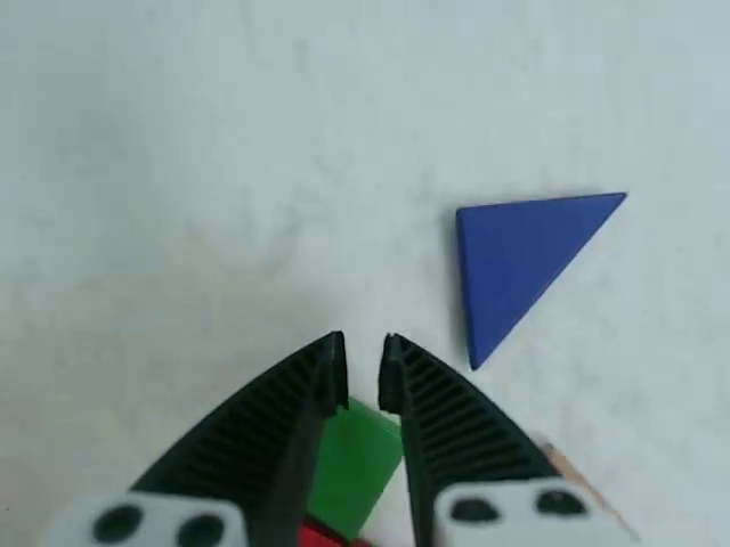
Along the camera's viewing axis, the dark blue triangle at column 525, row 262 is 148 mm out.
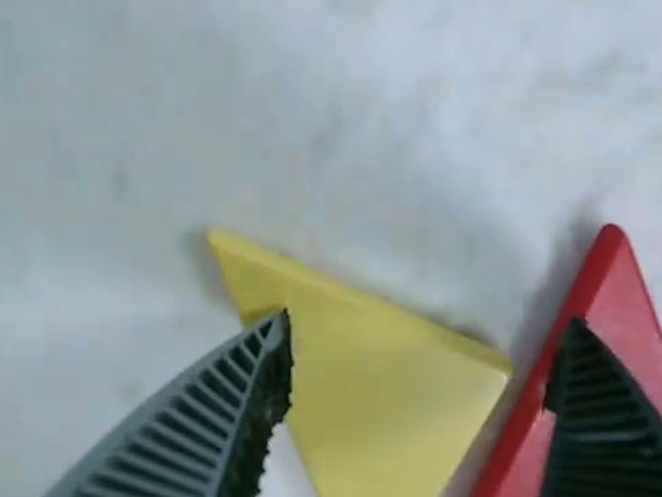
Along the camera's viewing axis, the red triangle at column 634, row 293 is 122 mm out.
